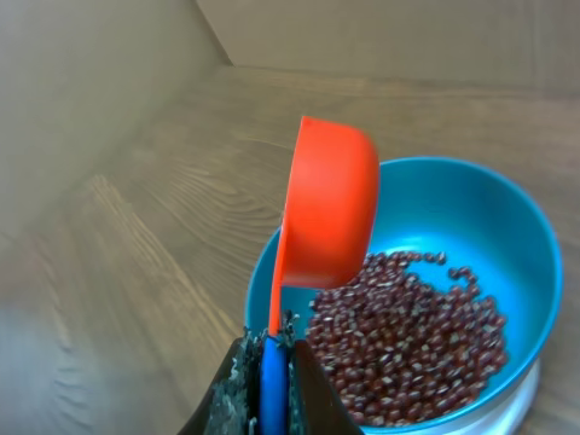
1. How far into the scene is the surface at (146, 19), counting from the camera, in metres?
0.796 m
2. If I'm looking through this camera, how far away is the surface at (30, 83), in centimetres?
73.9 cm
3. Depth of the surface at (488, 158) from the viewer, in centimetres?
36.8 cm
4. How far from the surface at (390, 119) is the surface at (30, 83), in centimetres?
68.7 cm
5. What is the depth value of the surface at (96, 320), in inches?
19.2 in
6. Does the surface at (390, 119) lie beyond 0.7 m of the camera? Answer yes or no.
no
